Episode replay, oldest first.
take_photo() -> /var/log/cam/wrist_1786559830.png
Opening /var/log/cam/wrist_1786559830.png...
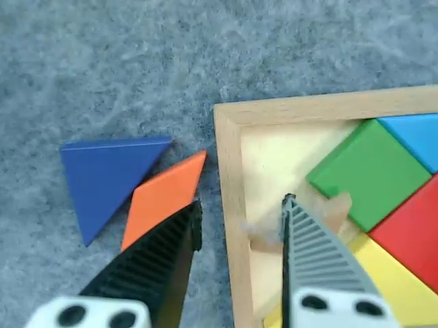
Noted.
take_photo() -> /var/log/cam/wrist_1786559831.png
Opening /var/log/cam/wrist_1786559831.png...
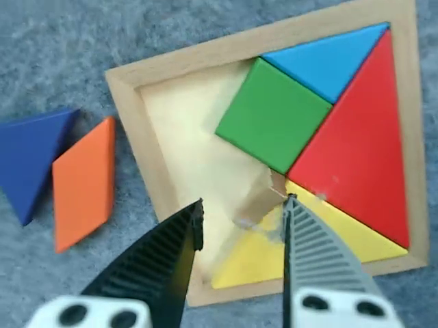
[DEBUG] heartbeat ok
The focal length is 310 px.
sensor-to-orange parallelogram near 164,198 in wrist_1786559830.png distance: 13 centimetres
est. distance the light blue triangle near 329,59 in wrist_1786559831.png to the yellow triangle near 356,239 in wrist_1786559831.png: 8 centimetres
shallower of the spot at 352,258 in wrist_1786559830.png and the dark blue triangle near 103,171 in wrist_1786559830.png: the spot at 352,258 in wrist_1786559830.png
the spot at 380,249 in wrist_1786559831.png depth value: 14 centimetres
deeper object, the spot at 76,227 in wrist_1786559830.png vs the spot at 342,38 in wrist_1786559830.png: the spot at 76,227 in wrist_1786559830.png
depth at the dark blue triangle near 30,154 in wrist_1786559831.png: 13 centimetres
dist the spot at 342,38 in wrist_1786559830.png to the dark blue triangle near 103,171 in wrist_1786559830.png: 11 centimetres
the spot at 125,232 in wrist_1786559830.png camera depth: 14 centimetres
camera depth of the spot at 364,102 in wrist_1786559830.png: 12 centimetres
